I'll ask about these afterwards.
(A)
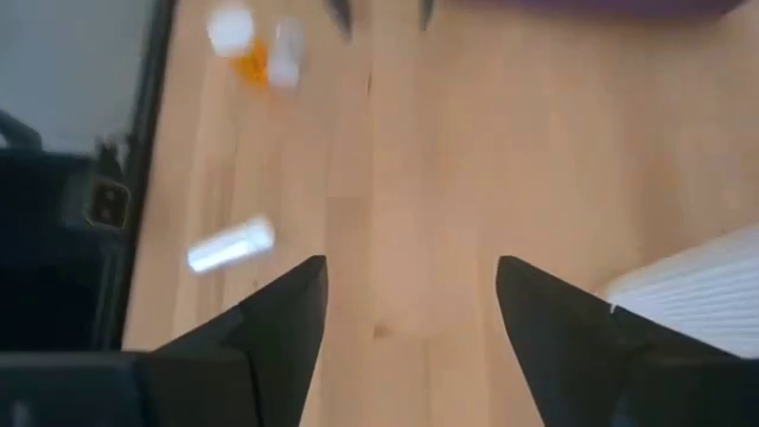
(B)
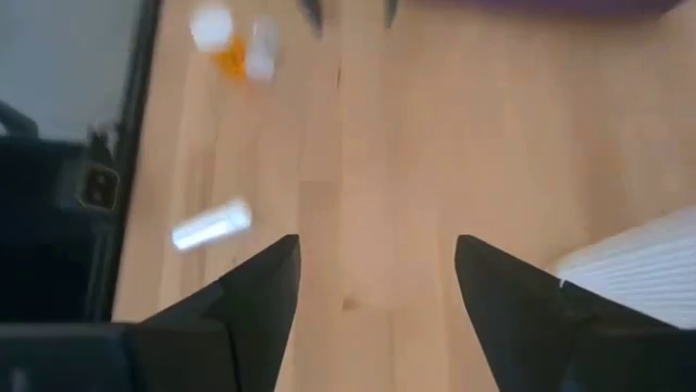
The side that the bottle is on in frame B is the left.
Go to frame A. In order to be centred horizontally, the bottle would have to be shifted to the right.
